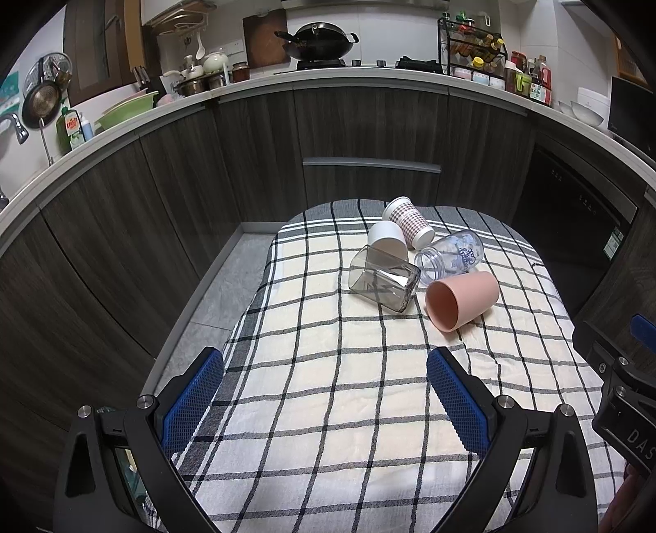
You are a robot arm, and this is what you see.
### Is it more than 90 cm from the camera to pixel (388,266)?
No.

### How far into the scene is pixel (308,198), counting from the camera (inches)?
45.6 in.

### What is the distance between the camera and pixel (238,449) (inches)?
8.7 in.

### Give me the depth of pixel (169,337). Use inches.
32.5 in.

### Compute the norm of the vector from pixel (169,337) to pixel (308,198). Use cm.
87.8 cm.

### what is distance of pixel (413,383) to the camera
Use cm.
28.5 cm.

